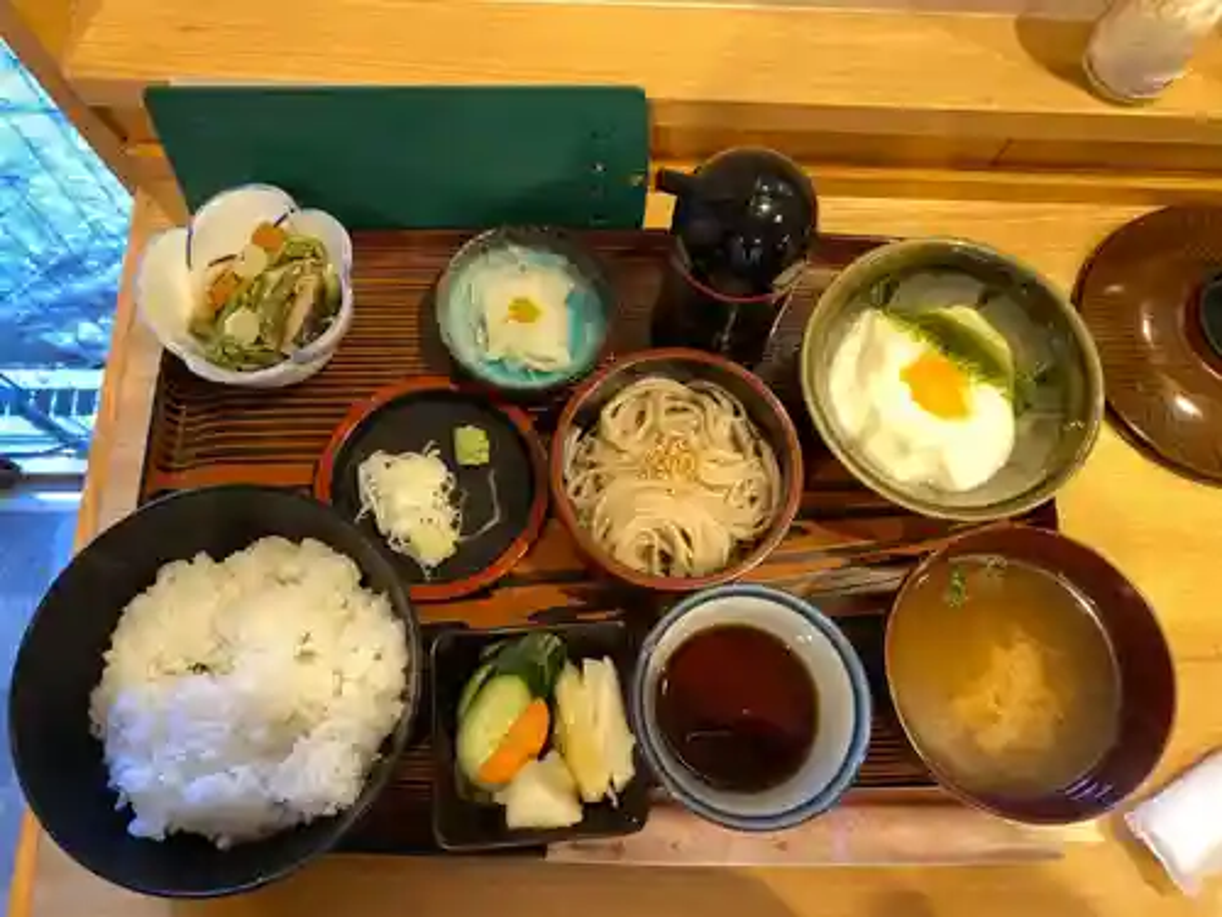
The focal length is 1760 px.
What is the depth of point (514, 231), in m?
0.757
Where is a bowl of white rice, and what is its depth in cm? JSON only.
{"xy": [216, 690], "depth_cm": 65.9}
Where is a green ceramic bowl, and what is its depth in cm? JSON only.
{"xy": [1030, 346], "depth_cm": 74.2}
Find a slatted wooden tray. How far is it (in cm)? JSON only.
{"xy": [553, 578], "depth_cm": 73.0}
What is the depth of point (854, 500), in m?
0.750
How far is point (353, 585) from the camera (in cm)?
69.0
